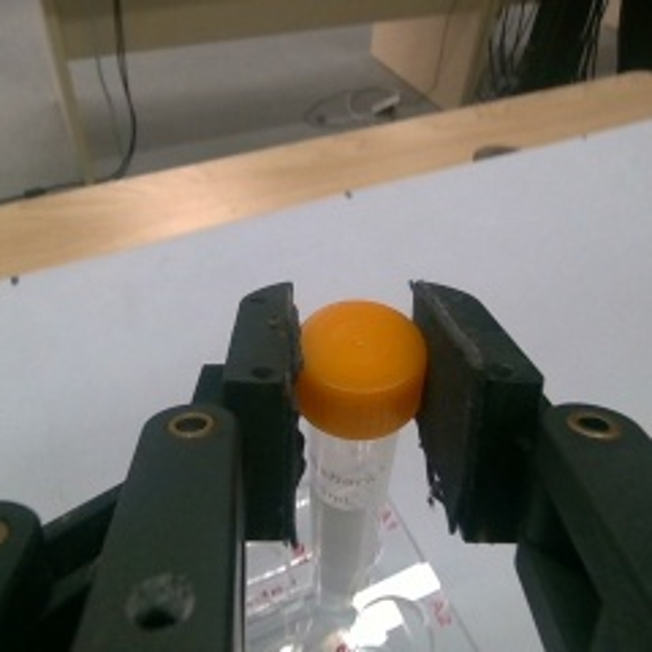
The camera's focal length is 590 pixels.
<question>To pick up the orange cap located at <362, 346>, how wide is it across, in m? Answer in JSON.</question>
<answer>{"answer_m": 0.019}</answer>
